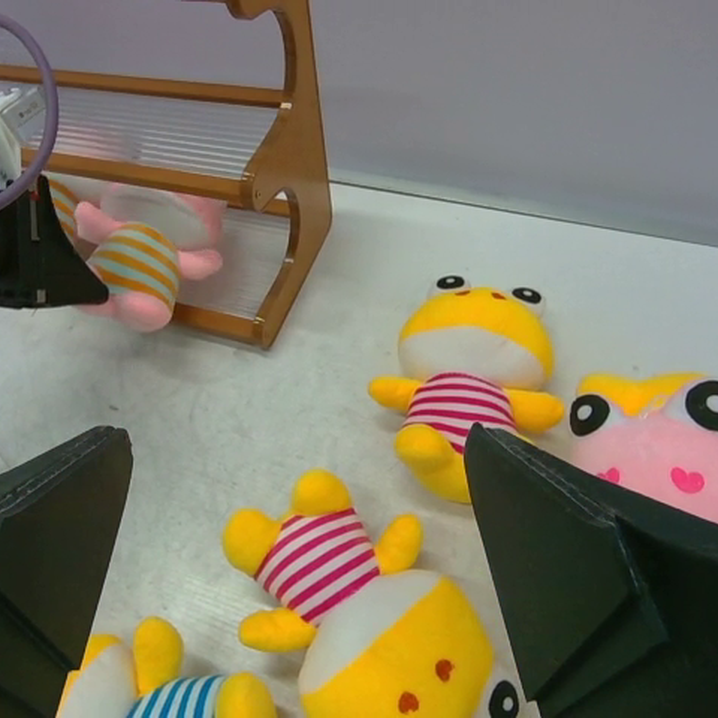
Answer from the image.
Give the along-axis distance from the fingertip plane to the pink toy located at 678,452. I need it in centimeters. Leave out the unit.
8.2

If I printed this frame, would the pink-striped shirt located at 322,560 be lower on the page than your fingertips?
yes

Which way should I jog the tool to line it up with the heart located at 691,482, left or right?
right

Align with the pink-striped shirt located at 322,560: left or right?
right

